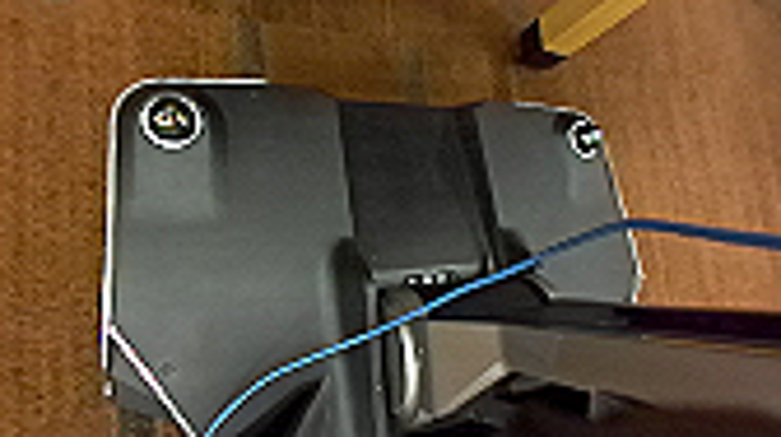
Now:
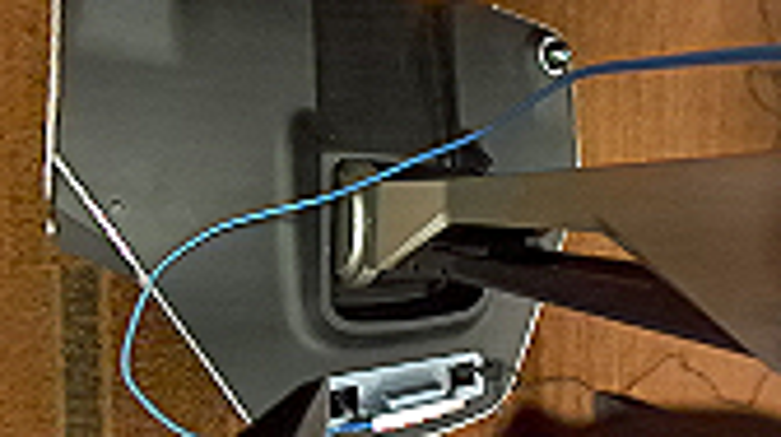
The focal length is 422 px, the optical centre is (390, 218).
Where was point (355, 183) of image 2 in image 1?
[400, 318]
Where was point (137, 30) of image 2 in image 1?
[182, 191]
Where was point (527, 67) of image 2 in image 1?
[559, 154]
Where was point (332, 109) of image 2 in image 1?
[369, 230]
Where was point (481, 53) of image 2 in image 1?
[509, 149]
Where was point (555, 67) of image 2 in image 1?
[588, 149]
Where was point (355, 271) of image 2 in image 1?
[412, 415]
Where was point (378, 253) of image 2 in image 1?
[435, 399]
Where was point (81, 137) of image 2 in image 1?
[135, 305]
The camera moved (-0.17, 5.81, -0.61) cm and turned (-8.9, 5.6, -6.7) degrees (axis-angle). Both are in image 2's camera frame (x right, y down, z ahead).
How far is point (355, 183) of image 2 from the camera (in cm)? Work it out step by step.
Match in image 1: (400, 318)
Lens distortion: small
Without the rotation = (400, 318) rotated by (8.9, -5.6, 6.7) degrees = (351, 249)
Shift in y = 249 - 183 = 66 px
Pixels from centre = 249 - 218 = 31 px
Depth = (focal length × move down - pixels from centre × move ahead) / shift = (422 × 5.81 - 31 × (-0.61)) / 66 = (2451.82 - (-18.91)) / 66 = 2470.73 / 66 = 37.4 cm
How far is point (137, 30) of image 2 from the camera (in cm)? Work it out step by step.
Match in image 1: (182, 191)
Lens distortion: small
Without the rotation = (182, 191) rotated by (8.9, -5.6, 6.7) degrees = (130, 92)
Shift in y = 92 - 30 = 62 px
Pixels from centre = 92 - 218 = -126 px
Depth = (focal length × move down - pixels from centre × move ahead) / shift = (422 × 5.81 - (-126) × (-0.61)) / 62 = (2451.82 - 76.86) / 62 = 2374.96 / 62 = 38.3 cm
